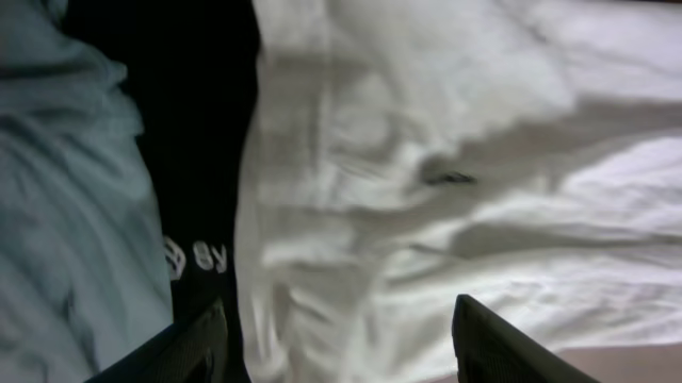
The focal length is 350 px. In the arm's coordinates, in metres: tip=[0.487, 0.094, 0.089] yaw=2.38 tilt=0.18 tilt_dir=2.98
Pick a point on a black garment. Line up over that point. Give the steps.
Black garment: at (183, 43)
Where the gripper would land: (317, 211)
Error right in the picture: about -0.048 m
Error up in the picture: about 0.073 m
Picture right, in the arm's axes = (cos(yaw), sin(yaw)) = (cos(2.38), sin(2.38)) = (-0.724, 0.690)
Picture up, in the arm's axes = (-sin(yaw), cos(yaw)) = (-0.690, -0.724)
Move = error right * picture right + error up * picture up = -0.048 * (-0.724, 0.690) + 0.073 * (-0.690, -0.724) = (-0.016, -0.086) m
Target = tip + move = (0.487, 0.094) + (-0.016, -0.086) = (0.471, 0.008) m
Length of the move = sqrt((-0.016)^2 + (-0.086)^2) = 0.087 m
Already lined up (within 0.02 m)? 0.087 >= 0.02, so no
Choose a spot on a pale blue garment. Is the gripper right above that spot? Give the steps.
Pale blue garment: at (86, 285)
Where the gripper would land: (317, 211)
Error right in the picture: about -0.096 m
Error up in the picture: about -0.020 m
Picture right, in the arm's axes = (cos(yaw), sin(yaw)) = (cos(2.38), sin(2.38)) = (-0.724, 0.690)
Picture up, in the arm's axes = (-sin(yaw), cos(yaw)) = (-0.690, -0.724)
Move = error right * picture right + error up * picture up = -0.096 * (-0.724, 0.690) + (-0.020) * (-0.690, -0.724) = (0.083, -0.052) m
Target = tip + move = (0.487, 0.094) + (0.083, -0.052) = (0.570, 0.042) m
Length of the move = sqrt(0.083^2 + (-0.052)^2) = 0.098 m
Lined up (within 0.02 m)? 0.098 >= 0.02, so no
